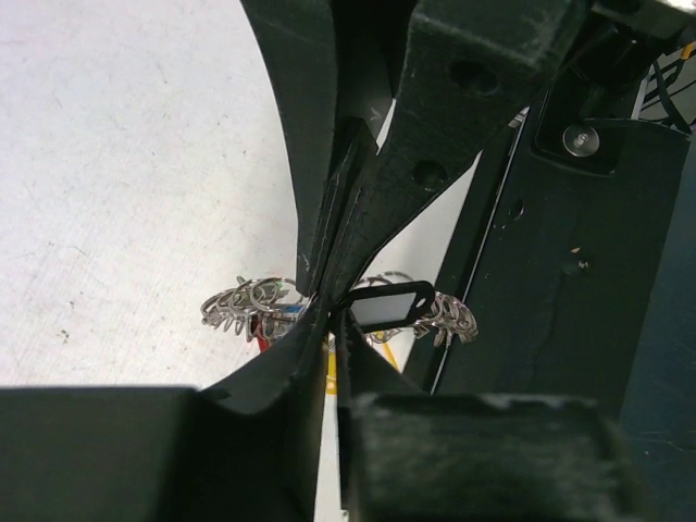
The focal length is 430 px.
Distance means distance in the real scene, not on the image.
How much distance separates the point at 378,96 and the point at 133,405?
0.10 meters

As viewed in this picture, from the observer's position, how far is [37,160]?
38.0 cm

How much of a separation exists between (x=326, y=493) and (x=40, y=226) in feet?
1.33

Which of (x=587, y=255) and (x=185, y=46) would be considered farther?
(x=185, y=46)

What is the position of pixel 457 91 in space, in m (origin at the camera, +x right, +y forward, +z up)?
(0.017, 0.065, 0.027)

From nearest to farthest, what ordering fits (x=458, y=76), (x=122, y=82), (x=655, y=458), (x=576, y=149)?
(x=458, y=76) < (x=655, y=458) < (x=576, y=149) < (x=122, y=82)

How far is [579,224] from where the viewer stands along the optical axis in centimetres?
34.7

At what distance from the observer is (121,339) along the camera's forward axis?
345 millimetres

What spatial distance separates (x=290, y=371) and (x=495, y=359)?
0.28 m

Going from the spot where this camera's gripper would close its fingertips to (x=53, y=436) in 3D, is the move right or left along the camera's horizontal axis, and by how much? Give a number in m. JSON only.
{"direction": "left", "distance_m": 0.017}

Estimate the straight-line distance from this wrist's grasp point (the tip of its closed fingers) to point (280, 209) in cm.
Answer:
22.7

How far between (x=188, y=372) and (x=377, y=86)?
297 millimetres

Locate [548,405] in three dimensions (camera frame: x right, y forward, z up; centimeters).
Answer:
(1.6, 3.4, -1.1)

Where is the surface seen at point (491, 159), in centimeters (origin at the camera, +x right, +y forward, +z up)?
(12.4, 36.6, 9.1)

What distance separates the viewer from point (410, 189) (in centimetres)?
9.0

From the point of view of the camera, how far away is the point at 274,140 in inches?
14.70

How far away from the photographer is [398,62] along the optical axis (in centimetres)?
10.4

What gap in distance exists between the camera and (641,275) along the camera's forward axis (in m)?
0.34

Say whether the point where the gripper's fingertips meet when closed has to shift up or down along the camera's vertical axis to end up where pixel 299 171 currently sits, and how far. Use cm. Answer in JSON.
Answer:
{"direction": "up", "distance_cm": 4.1}

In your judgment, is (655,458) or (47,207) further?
(47,207)

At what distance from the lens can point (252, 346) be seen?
33.9cm

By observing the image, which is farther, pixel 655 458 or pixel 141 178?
pixel 141 178

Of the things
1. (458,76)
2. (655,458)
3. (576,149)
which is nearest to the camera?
(458,76)

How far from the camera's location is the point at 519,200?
0.35m

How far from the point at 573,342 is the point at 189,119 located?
373 mm

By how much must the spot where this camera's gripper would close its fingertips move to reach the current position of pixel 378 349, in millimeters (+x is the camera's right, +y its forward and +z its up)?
(31, 188, -49)

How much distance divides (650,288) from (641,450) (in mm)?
123
